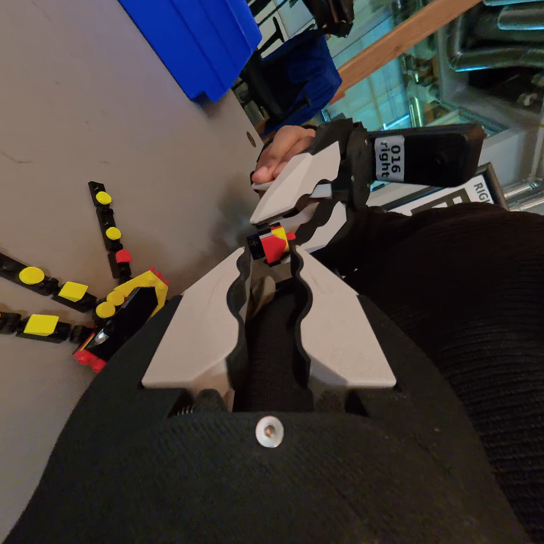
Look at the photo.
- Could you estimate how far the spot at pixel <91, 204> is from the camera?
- 6.0 in
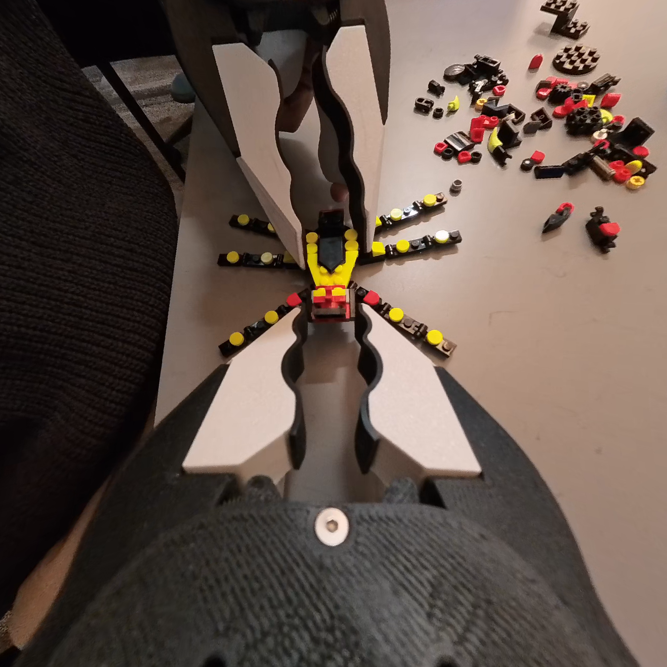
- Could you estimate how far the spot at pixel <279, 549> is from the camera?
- 1.8 in
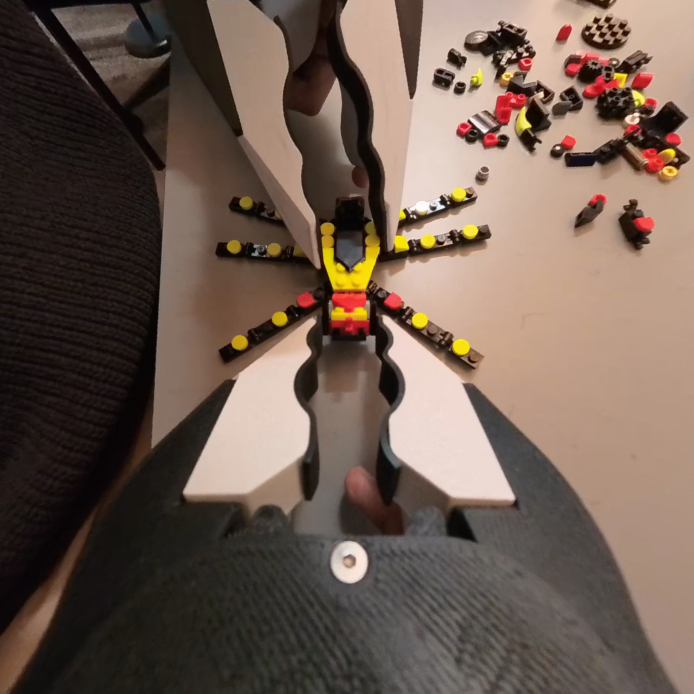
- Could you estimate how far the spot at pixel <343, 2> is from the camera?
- 5.1 in
